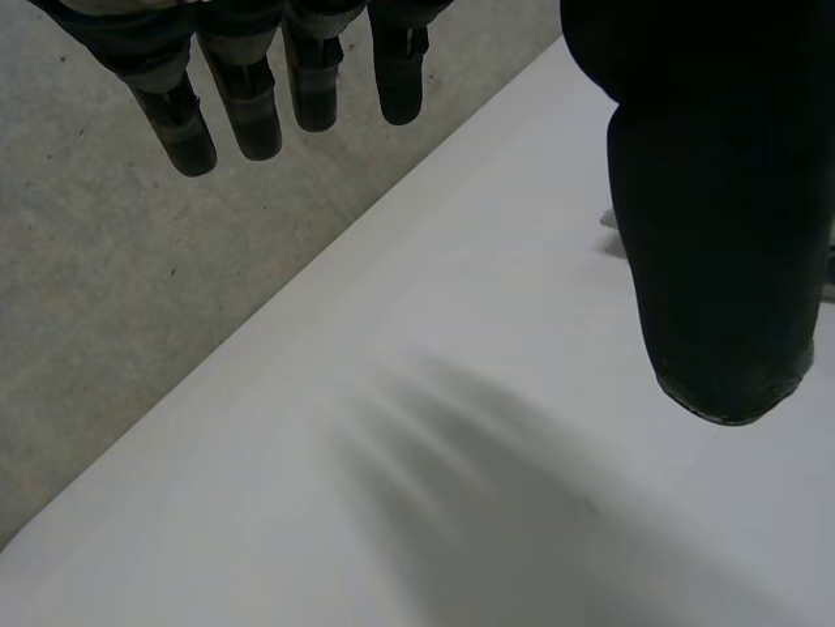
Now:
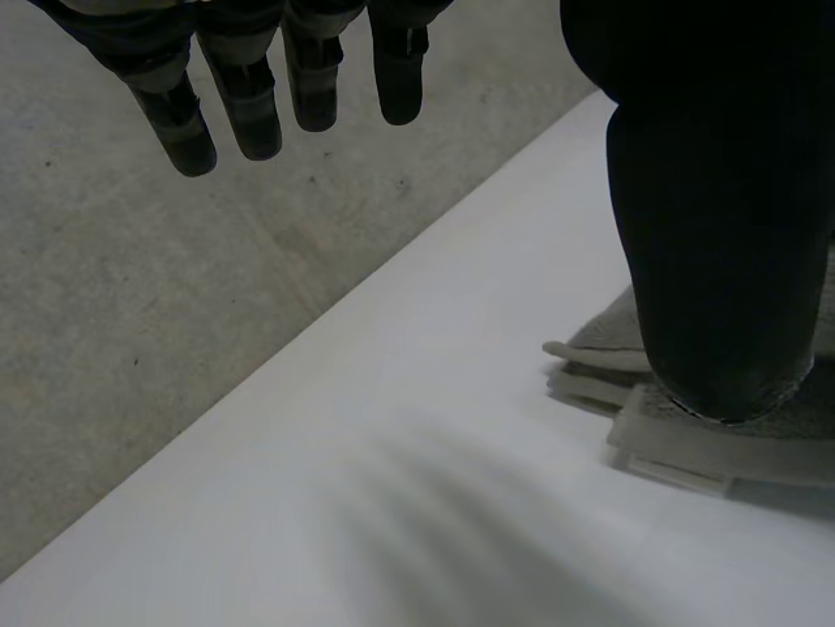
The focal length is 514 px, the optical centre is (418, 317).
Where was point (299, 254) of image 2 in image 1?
[328, 156]
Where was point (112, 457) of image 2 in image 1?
[159, 367]
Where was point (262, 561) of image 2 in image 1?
[330, 440]
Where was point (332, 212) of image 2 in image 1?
[360, 111]
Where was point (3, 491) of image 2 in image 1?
[60, 400]
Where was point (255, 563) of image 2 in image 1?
[322, 443]
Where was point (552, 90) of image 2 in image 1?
out of view
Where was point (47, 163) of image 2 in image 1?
[62, 59]
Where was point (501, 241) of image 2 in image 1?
[546, 127]
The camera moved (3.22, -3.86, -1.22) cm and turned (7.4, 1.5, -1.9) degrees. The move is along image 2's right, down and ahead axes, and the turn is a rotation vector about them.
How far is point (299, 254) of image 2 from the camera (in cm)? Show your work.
Match in image 1: (328, 156)
Lens distortion: small
Corrected for the turn = (328, 156) rotated by (-7.4, -1.5, 1.9) degrees = (321, 223)
Disparity in y = 223 - 254 = -31 px
Pixels from centre = 223 - 317 = -94 px
Depth = (focal length × move down - pixels from centre × move ahead) / disparity = (514 × (-3.86) - (-94) × (-1.22)) / (-31) = (-1984.04 - 114.68) / (-31) = -2098.72 / (-31) = 67.7 cm
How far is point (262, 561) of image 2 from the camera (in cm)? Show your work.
Match in image 1: (330, 440)
Lens distortion: small
Corrected for the turn = (330, 440) rotated by (-7.4, -1.5, 1.9) degrees = (307, 510)
Disparity in y = 510 - 561 = -51 px
Pixels from centre = 510 - 317 = 193 px
Depth = (focal length × move down - pixels from centre × move ahead) / disparity = (514 × (-3.86) - 193 × (-1.22)) / (-51) = (-1984.04 - (-235.46)) / (-51) = -1748.58 / (-51) = 34.3 cm
